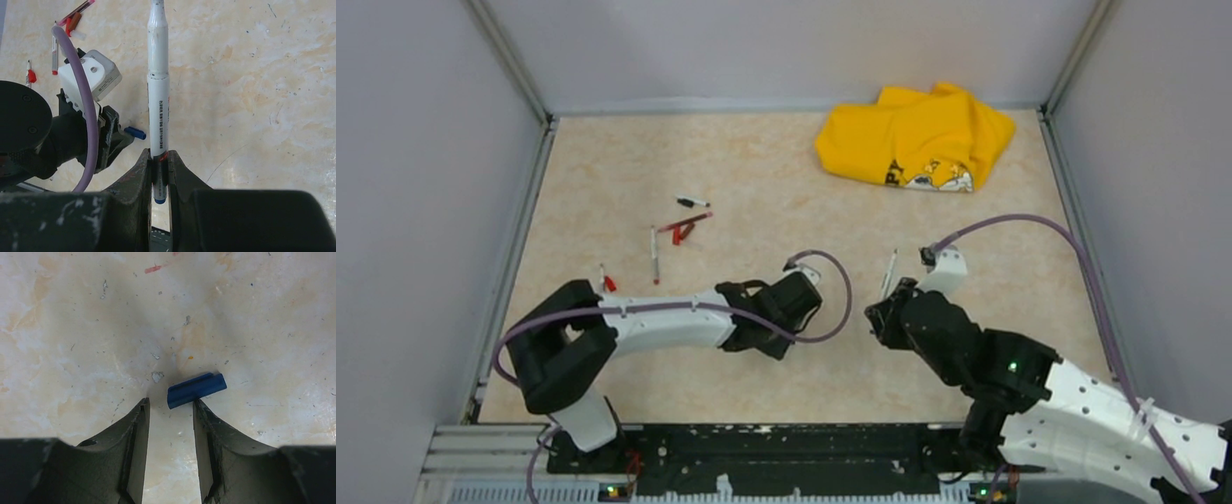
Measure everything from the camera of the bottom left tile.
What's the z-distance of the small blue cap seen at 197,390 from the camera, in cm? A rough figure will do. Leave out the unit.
14
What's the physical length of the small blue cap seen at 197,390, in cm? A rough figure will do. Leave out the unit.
4
